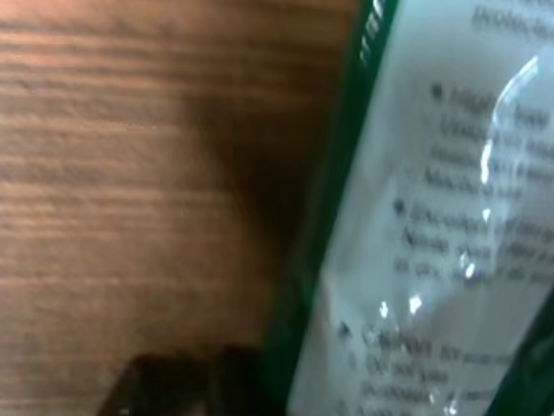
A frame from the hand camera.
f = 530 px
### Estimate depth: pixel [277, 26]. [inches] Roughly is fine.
3

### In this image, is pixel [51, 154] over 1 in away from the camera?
Yes.

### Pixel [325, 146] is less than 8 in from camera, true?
Yes.

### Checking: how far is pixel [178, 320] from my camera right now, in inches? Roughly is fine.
4

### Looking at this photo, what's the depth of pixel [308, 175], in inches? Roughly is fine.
4

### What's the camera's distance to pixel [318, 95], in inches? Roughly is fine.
4

